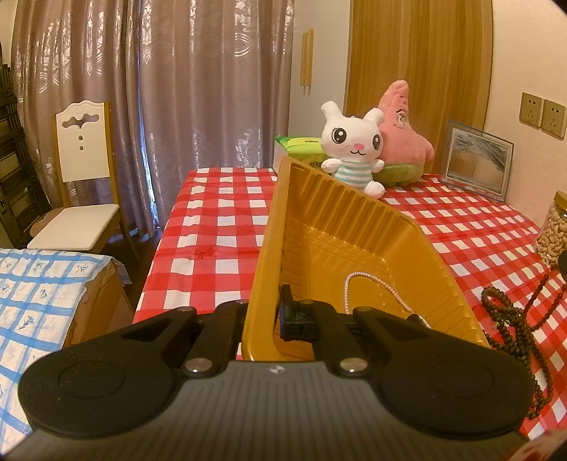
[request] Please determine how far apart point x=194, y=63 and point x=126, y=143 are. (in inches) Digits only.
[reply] 22.8
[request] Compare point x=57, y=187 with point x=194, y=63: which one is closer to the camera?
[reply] point x=194, y=63
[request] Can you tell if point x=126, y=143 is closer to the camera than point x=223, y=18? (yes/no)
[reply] No
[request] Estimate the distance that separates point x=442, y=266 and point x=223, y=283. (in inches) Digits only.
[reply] 9.7
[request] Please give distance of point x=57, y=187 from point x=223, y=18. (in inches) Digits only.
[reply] 58.6
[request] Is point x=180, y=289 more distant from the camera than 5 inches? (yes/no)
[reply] Yes
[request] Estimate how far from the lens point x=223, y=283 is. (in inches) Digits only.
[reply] 11.3
